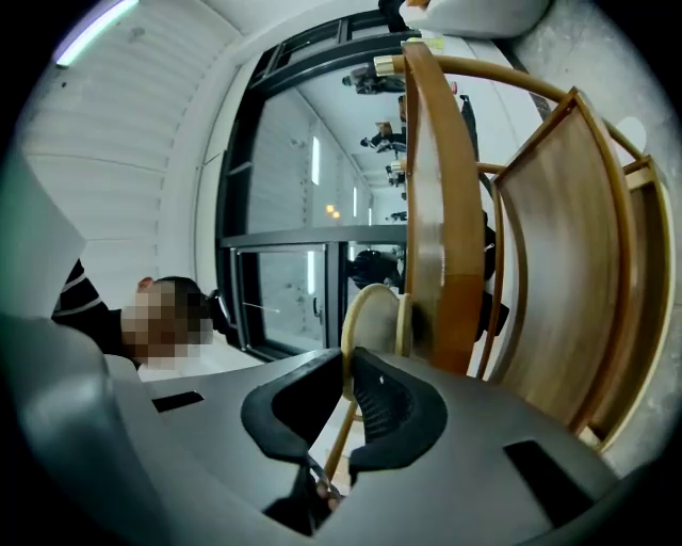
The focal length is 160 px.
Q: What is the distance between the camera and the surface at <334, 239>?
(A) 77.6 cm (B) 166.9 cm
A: A
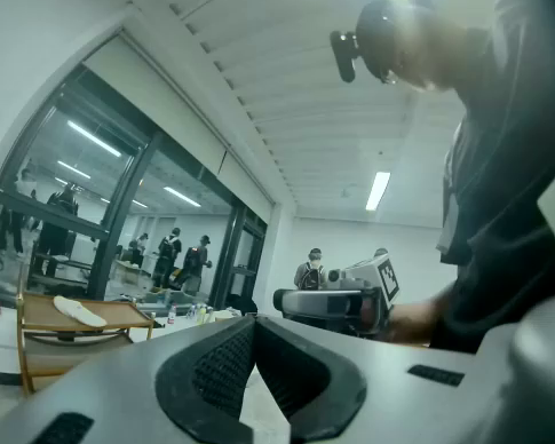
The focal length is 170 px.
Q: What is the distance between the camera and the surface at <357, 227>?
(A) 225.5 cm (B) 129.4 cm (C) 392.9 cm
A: C
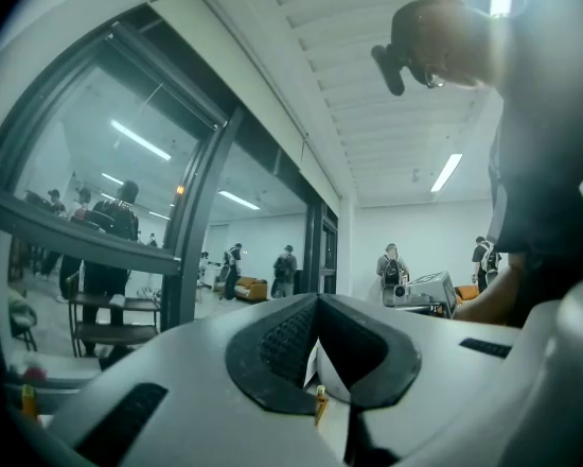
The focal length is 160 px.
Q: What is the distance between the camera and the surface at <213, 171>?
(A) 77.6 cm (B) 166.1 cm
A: A
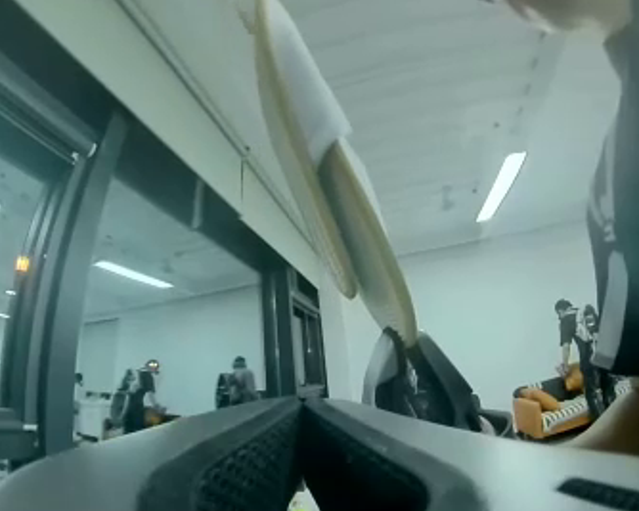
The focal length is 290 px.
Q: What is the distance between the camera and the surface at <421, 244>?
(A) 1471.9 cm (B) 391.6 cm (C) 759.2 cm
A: B
